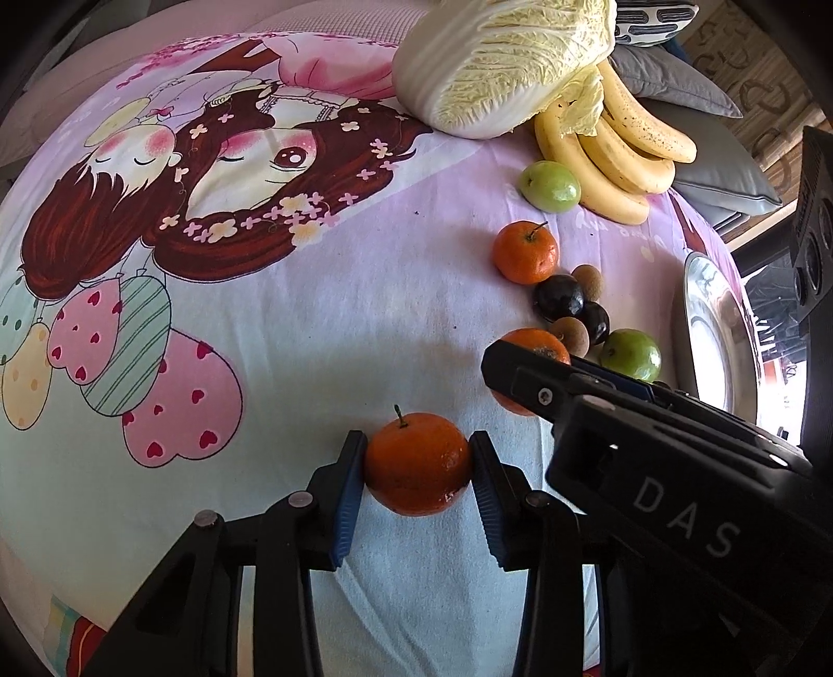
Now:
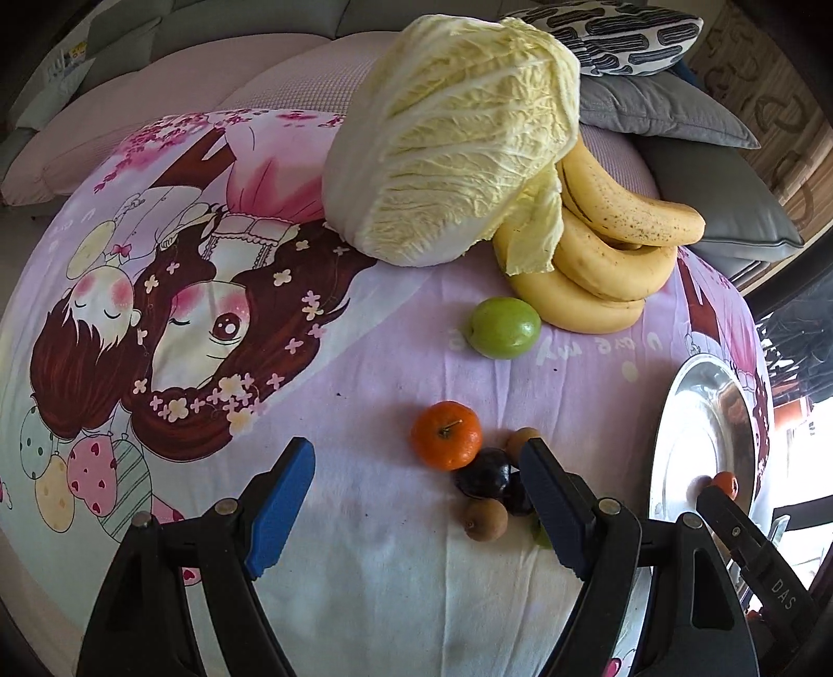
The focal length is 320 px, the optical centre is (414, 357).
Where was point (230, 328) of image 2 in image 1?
[295, 158]
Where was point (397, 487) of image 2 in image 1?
[482, 301]
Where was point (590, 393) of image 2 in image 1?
[621, 260]
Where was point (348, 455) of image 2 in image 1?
[431, 266]
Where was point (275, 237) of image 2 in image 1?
[336, 102]
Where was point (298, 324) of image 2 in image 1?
[369, 159]
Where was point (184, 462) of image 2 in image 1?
[225, 281]
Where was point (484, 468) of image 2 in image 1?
[558, 290]
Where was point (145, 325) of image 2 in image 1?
[186, 164]
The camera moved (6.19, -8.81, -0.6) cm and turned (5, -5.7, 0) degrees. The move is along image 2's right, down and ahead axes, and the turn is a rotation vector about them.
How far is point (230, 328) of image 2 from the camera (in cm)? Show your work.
Match in image 1: (295, 158)
Lens distortion: too large to triangulate
Depth ≈ 18.1 cm
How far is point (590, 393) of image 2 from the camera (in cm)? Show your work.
Match in image 1: (621, 260)
Lens distortion: too large to triangulate
Depth ≈ 20.9 cm
